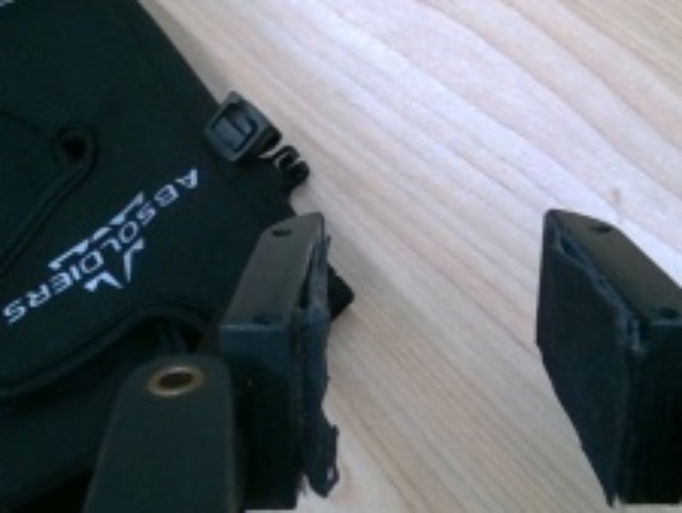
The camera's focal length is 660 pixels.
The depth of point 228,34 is 19.7 centimeters.
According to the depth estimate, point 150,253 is 14.8 centimeters from the camera.
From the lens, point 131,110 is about 16.3 centimeters away.
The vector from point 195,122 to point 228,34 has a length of 4.9 centimeters.
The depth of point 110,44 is 17.2 centimeters.
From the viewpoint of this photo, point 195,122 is 16.1 centimeters away.
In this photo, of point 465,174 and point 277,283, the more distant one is point 465,174.
